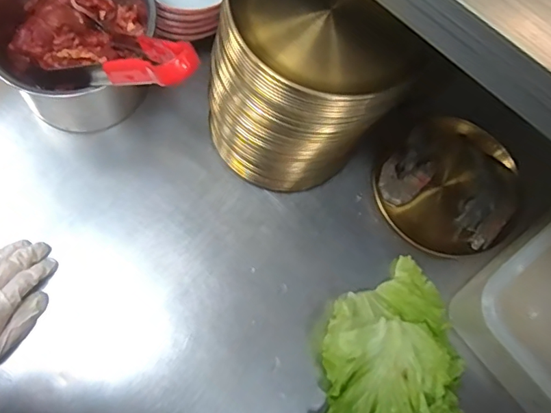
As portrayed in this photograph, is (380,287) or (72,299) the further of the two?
(380,287)

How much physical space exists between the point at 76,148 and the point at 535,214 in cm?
52.2

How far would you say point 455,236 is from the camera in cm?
59.5

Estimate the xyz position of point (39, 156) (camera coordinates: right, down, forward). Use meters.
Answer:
(-0.276, -0.058, 0.529)

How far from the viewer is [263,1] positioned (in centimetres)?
39.5

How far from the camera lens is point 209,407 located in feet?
1.639

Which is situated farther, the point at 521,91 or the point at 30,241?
the point at 521,91

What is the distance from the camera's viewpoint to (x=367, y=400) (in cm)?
50.7

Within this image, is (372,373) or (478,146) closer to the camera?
(372,373)

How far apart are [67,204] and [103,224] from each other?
0.161 feet

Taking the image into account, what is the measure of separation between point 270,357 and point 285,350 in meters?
0.017

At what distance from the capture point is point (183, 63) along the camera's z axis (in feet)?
1.127

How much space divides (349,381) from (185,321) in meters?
0.174

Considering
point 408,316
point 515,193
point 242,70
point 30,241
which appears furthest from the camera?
point 515,193

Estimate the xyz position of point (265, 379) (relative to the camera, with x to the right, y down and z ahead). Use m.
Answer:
(-0.015, 0.179, 0.520)

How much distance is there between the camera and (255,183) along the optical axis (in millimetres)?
565

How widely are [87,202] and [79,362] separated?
0.173 metres

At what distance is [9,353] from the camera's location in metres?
0.477

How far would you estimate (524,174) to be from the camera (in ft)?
2.004

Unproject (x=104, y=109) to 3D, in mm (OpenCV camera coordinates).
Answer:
(-199, -113, 536)

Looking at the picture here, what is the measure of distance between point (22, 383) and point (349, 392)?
331 millimetres

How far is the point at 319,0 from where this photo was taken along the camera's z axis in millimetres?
400

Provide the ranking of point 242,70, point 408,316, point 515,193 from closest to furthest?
point 242,70
point 408,316
point 515,193
